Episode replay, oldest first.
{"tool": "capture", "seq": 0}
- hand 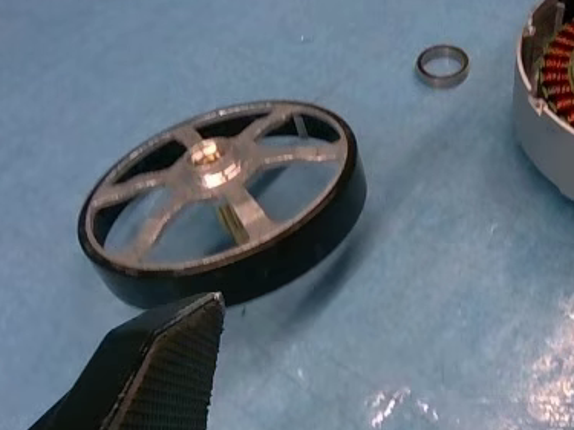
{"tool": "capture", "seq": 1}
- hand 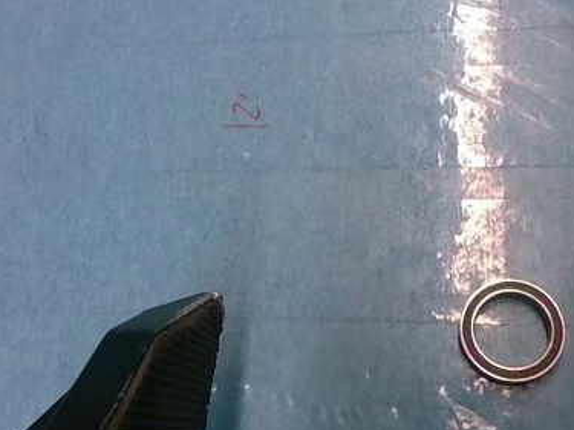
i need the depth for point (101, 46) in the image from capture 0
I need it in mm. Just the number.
274
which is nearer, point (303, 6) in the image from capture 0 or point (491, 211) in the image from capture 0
point (491, 211) in the image from capture 0
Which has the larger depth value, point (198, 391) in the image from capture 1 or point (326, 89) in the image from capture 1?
point (326, 89) in the image from capture 1
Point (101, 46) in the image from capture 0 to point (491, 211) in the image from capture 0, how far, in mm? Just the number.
184
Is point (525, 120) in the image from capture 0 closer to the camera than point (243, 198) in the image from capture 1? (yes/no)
no
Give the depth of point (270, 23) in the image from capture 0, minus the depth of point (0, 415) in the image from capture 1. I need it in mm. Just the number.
121
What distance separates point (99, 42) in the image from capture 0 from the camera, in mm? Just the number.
276
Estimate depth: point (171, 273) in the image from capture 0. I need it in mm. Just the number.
150
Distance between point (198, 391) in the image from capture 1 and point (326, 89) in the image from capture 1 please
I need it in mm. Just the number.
87
